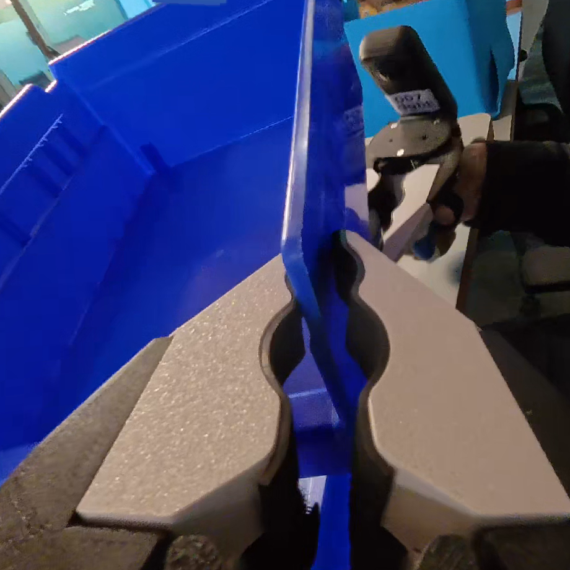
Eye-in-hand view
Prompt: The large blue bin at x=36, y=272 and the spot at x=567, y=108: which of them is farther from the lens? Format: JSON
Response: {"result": "spot at x=567, y=108"}

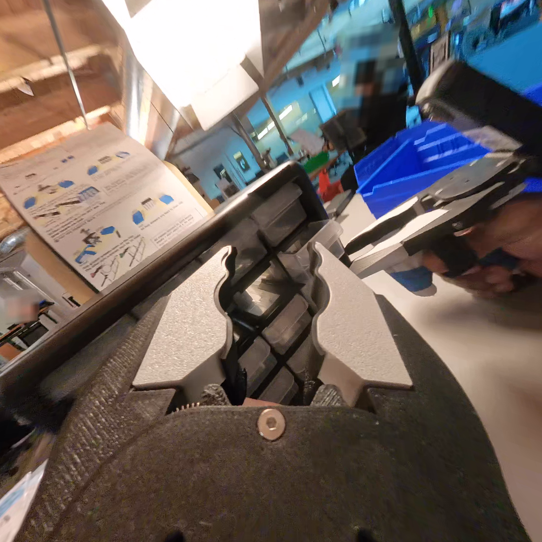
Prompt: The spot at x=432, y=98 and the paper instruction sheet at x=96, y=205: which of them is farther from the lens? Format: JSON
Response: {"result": "paper instruction sheet at x=96, y=205"}

